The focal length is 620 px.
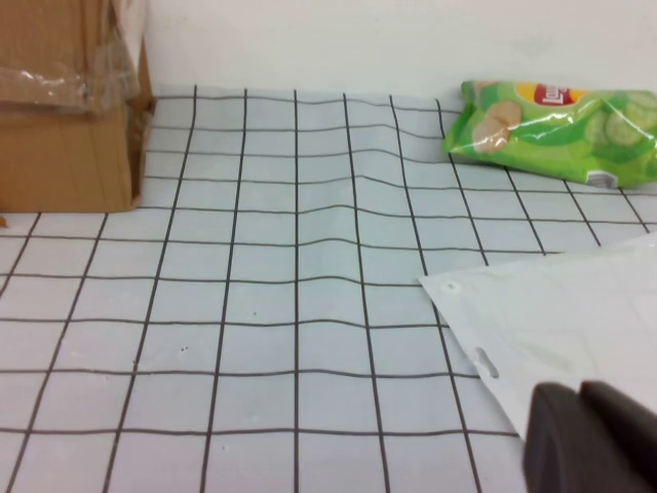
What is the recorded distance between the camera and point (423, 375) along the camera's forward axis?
1.150 ft

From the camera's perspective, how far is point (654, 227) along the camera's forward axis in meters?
0.470

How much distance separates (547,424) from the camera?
3.96 inches

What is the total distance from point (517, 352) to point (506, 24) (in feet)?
1.002

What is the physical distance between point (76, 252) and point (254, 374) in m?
0.145

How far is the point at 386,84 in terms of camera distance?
562 millimetres

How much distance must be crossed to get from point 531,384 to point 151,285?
0.231 m

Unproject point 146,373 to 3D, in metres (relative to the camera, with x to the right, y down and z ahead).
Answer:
(-0.093, 0.064, 0.333)

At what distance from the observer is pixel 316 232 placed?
0.428 m

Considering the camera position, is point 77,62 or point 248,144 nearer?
point 77,62

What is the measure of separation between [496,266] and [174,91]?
311 mm

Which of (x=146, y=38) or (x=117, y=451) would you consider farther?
(x=146, y=38)

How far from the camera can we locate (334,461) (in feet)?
1.011

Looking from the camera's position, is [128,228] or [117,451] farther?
[128,228]

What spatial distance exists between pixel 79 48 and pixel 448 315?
26.0cm

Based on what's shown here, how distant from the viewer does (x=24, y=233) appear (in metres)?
0.399

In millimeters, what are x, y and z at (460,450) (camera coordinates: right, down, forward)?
(72, 101, 320)

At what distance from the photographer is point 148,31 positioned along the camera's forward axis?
20.15 inches

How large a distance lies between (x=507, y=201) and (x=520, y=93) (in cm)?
8.7

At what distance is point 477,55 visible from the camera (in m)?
0.549

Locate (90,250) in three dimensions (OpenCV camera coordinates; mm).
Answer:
(-145, -2, 394)
